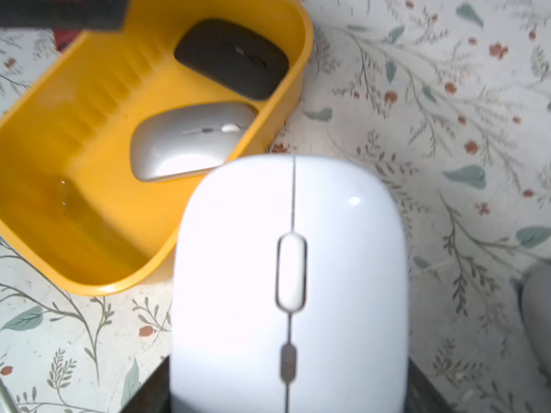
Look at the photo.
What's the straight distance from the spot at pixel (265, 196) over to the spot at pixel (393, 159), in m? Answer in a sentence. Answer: A string stretched from the spot at pixel (265, 196) to the spot at pixel (393, 159) would measure 0.213 metres.
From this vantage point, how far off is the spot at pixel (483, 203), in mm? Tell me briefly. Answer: The depth of the spot at pixel (483, 203) is 238 millimetres.
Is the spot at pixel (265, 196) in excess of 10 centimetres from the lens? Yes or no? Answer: No
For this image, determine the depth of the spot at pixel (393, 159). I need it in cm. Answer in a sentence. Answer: Seen from the camera, the spot at pixel (393, 159) lies at a depth of 25.7 centimetres.
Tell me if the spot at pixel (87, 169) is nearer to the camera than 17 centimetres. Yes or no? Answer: No
